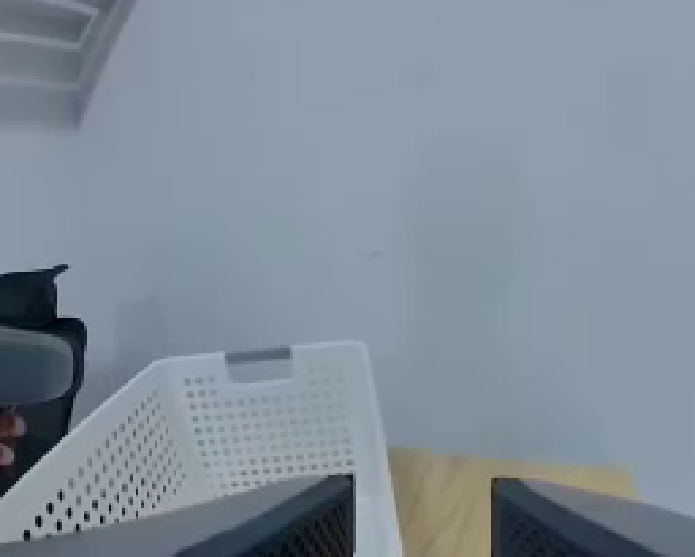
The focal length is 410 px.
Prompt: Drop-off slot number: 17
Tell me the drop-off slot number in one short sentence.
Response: The drop-off slot number is 17.

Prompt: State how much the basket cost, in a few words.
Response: Can't tell from the photo.

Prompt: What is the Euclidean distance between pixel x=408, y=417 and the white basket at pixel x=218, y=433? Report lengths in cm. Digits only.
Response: 56.6

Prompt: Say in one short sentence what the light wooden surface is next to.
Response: The light wooden surface is next to the perforated basket.

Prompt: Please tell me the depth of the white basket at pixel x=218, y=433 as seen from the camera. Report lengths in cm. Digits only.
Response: 50.3

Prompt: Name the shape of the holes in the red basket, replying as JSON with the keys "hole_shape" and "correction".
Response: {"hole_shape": "round", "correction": "The basket is white, not red."}

